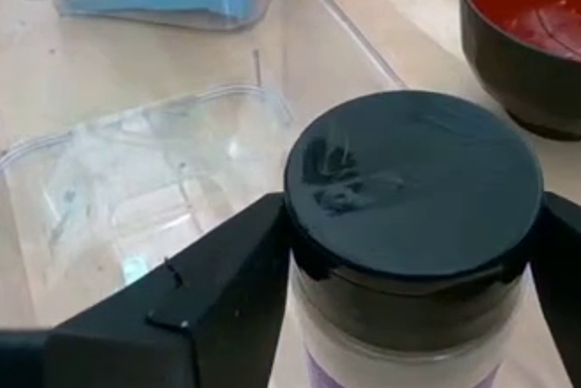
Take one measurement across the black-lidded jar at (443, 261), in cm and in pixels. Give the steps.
Actual size ≈ 3.7 cm
Edges: (294, 261), (525, 261)
Apparent size = 525 - 294 = 231 px
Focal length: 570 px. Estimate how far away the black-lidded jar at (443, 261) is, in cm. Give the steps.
Depth = focal length · actual size / apparent size = 570 · 3.7 / 231 = 9.1 cm
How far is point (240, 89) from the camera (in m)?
0.321
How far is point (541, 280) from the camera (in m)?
0.098
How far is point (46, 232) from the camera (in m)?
0.248
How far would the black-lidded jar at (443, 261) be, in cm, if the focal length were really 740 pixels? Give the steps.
Depth = focal length · actual size / apparent size = 740 · 3.7 / 231 = 11.9 cm
